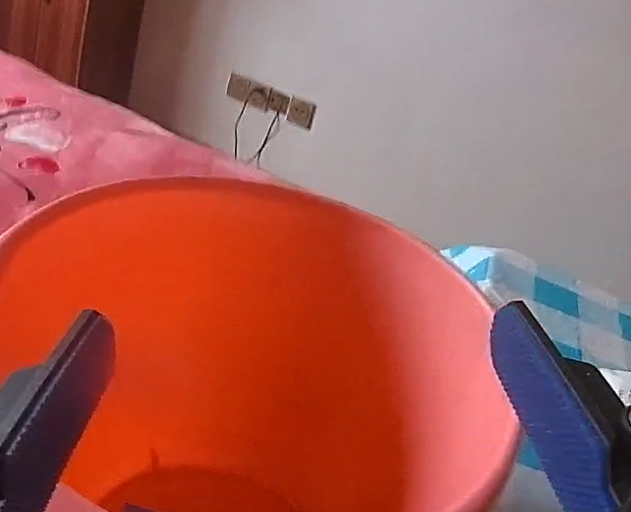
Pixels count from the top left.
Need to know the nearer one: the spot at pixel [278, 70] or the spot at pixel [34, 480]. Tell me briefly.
The spot at pixel [34, 480] is nearer the lens.
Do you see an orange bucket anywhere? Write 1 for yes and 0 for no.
1
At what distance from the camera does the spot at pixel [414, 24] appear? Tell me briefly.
Its depth is about 1.396 m.
